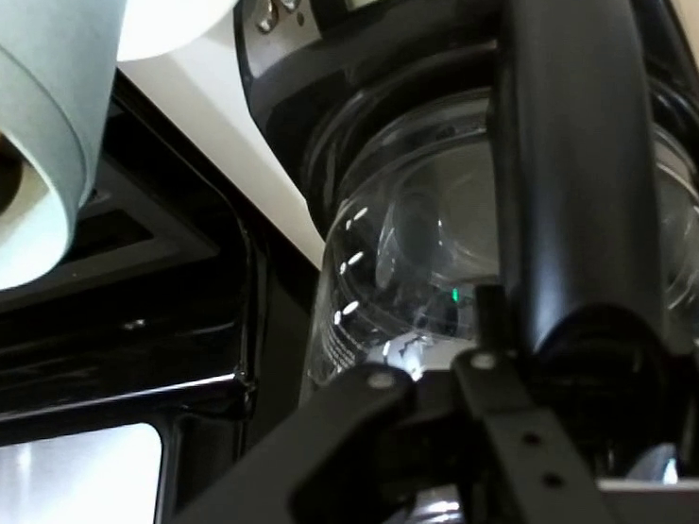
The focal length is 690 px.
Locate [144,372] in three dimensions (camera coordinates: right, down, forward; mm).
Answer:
(-116, 63, 419)

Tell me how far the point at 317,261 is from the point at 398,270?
0.230m

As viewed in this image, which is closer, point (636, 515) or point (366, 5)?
point (636, 515)

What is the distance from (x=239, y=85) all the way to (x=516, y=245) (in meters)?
0.212

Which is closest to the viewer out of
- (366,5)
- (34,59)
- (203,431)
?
(34,59)

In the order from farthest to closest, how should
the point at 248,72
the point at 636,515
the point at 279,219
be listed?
1. the point at 279,219
2. the point at 248,72
3. the point at 636,515

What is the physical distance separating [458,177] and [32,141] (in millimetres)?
118

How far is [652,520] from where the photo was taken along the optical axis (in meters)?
0.086

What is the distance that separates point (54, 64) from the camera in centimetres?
15.0

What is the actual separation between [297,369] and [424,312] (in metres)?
0.212

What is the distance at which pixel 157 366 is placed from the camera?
419 millimetres

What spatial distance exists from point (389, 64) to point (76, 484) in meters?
0.252

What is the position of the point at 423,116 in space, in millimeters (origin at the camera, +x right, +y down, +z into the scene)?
(24, -47, 221)

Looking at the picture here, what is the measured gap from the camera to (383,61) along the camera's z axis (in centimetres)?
22.1

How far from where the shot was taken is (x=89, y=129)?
16.2cm

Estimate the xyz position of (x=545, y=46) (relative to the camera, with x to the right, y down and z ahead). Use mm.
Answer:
(42, -47, 145)

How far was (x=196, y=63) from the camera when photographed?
31.2 cm

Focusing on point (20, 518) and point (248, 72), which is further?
point (20, 518)

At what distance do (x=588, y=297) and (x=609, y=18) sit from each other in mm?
64

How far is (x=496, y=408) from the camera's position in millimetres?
104

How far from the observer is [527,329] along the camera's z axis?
13.2 cm

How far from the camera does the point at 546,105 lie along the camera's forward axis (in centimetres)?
14.0

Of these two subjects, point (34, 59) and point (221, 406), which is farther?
point (221, 406)
